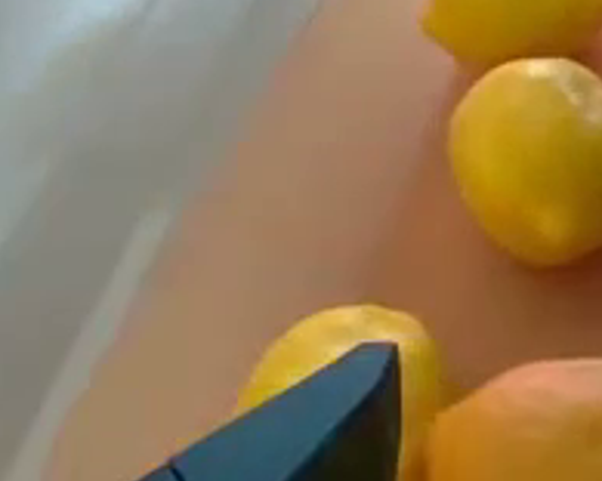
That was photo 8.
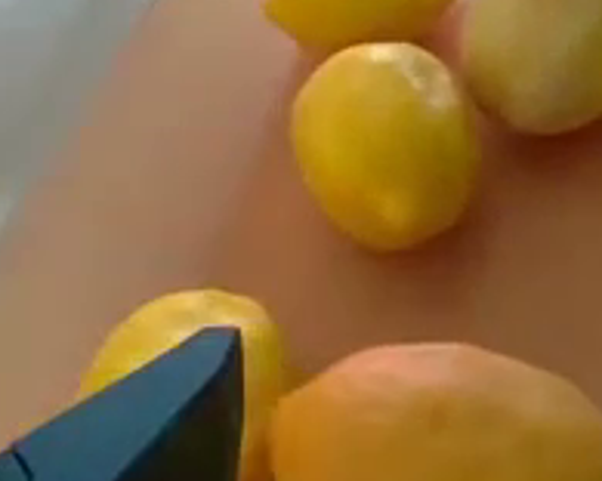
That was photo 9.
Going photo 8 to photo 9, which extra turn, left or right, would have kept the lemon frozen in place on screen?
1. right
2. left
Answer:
2.
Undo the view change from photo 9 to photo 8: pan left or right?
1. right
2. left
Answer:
1.
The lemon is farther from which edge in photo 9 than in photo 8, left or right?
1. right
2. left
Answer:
1.
